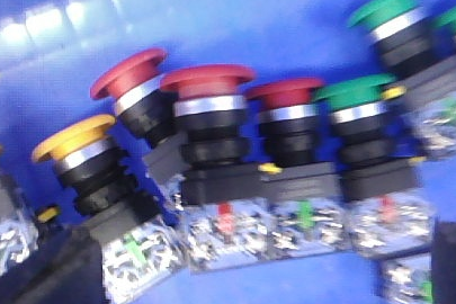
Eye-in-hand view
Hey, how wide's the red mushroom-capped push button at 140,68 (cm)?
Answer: Just about 1.1 centimetres.
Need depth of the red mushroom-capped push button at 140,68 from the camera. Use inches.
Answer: It's 9.2 inches away.
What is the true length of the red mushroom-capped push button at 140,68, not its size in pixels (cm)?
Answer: Probably 3.7 centimetres.
